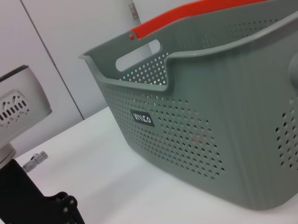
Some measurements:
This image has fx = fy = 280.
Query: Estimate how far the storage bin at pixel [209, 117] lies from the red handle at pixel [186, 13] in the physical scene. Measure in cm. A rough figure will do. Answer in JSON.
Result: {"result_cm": 35}
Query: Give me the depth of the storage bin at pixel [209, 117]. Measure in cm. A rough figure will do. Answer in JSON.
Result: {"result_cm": 27}
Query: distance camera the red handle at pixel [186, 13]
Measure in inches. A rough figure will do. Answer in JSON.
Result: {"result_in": 22}
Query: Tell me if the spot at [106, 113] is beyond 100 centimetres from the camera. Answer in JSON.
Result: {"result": false}
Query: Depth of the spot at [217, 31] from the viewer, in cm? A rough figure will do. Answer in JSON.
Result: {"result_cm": 52}
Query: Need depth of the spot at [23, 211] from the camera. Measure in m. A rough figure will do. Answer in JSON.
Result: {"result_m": 0.29}
